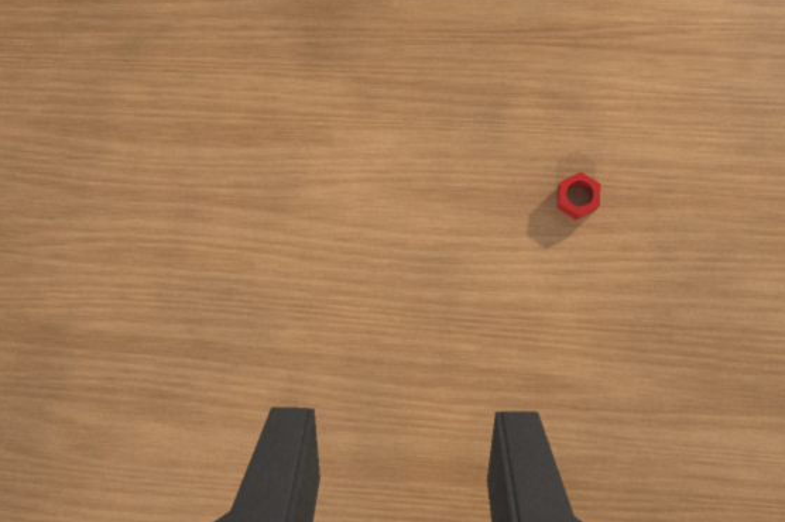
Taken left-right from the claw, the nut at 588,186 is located 59 mm right.
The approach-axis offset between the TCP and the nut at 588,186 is 102 mm.
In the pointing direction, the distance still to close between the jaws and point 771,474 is 42 mm.
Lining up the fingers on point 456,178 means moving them 16 mm right and 7 mm up.
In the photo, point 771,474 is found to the right of the gripper.
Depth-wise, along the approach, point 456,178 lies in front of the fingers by 112 mm.
